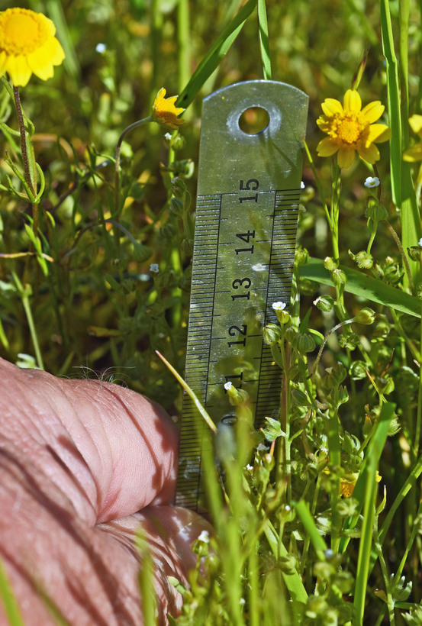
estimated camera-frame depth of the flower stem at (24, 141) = 0.186 m
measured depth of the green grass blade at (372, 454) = 0.146 m
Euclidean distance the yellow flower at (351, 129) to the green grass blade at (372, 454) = 0.067 m
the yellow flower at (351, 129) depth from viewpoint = 0.180 m
